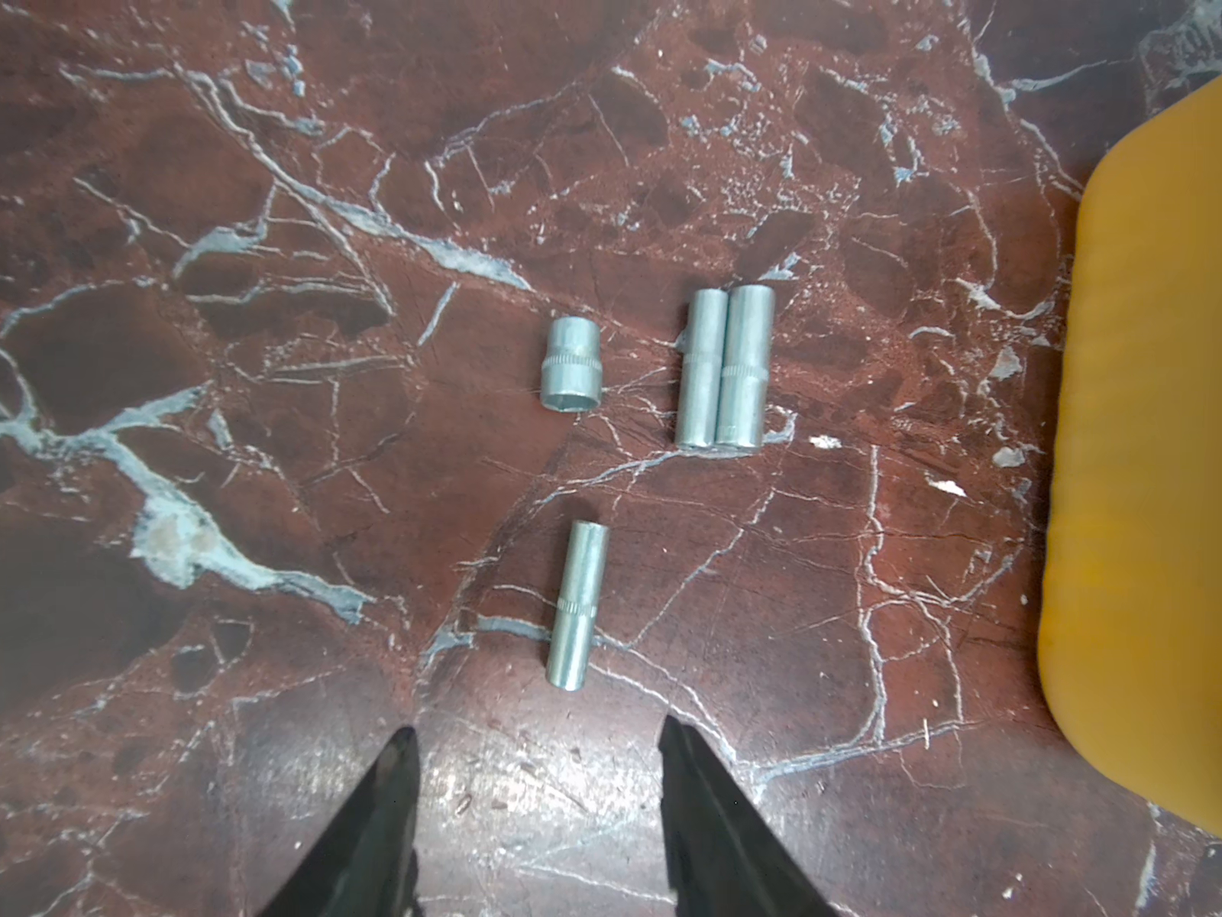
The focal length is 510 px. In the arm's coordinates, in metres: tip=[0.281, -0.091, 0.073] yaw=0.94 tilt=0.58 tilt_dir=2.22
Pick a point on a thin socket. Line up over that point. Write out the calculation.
Thin socket: pixel (577, 603)
Spot straight below the gripper: (505, 652)
Offset right in the image ~ 0.020 m
Offset up in the image ~ 0.015 m
Image right, in the arm's axes = (cos(yaw), sin(yaw)) = (cos(0.94), sin(0.94)) = (0.590, 0.808)
Image up, in the arm's axes = (-sin(yaw), cos(yaw)) = (-0.808, 0.590)
Move = offset right * image right + offset up * image up = 0.020 * (0.590, 0.808) + 0.015 * (-0.808, 0.590) = (0.000, 0.025) m
Target = tip + move = (0.281, -0.091) + (0.000, 0.025) = (0.281, -0.066) m
Length of the move = sqrt(0.000**2 + 0.025**2) = 0.025 m
Lined up before the move (within 0.02 m)? 0.025 >= 0.02, so no
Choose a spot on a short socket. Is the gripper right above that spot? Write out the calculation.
Short socket: pixel (572, 358)
Spot straight below the gripper: (505, 652)
Offset right in the image ~ 0.017 m
Offset up in the image ~ 0.080 m
Image right, in the arm's axes = (cos(yaw), sin(yaw)) = (cos(0.94), sin(0.94)) = (0.590, 0.808)
Image up, in the arm's axes = (-sin(yaw), cos(yaw)) = (-0.808, 0.590)
Move = offset right * image right + offset up * image up = 0.017 * (0.590, 0.808) + 0.080 * (-0.808, 0.590) = (-0.055, 0.061) m
Target = tip + move = (0.281, -0.091) + (-0.055, 0.061) = (0.226, -0.030) m
Length of the move = sqrt((-0.055)**2 + 0.061**2) = 0.082 m
Lined up (within 0.02 m)? 0.082 >= 0.02, so no
